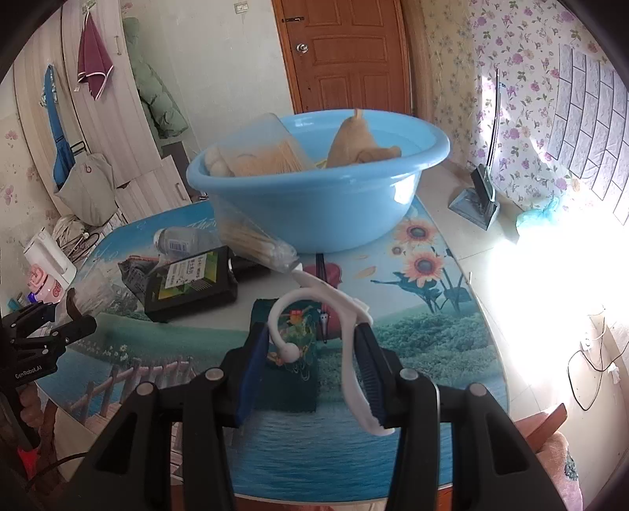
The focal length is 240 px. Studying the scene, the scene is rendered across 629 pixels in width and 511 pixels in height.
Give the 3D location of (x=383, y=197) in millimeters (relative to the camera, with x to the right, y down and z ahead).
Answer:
(52, -49, 162)

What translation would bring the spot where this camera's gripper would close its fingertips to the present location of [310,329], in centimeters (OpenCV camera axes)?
(-0.2, 0.5, 2.5)

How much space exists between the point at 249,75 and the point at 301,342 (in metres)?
1.608

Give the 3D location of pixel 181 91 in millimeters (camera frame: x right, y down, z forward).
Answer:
(-822, -1098, 1059)

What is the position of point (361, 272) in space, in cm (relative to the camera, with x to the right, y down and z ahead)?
(4.2, 0.6, 19.7)

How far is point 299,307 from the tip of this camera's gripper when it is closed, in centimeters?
4.3

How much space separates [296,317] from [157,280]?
5.36 inches

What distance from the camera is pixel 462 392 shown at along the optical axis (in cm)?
6.6

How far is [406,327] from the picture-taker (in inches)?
6.04

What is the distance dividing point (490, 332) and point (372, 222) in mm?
125

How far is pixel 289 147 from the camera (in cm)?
19.0

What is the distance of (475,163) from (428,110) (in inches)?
20.32

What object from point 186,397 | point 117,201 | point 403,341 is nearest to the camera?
point 186,397

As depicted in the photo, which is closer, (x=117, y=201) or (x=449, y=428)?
(x=449, y=428)

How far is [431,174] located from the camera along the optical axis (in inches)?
55.05

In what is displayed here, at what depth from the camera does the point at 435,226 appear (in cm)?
22.6

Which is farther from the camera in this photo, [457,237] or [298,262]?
[457,237]

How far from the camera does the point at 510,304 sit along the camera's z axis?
677 millimetres

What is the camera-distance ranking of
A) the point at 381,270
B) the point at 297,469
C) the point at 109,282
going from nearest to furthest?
the point at 297,469 < the point at 381,270 < the point at 109,282

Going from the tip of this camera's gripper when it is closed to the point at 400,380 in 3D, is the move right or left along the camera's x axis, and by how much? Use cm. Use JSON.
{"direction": "right", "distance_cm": 2.9}

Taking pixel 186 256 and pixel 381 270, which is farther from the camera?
pixel 186 256

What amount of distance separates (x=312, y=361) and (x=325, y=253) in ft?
0.343

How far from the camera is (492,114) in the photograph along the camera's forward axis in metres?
0.831

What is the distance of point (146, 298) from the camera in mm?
177

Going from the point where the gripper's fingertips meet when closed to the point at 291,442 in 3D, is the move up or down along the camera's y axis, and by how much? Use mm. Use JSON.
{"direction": "down", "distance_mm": 64}

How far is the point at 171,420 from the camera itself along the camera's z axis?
61mm

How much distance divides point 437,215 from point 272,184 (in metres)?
1.188
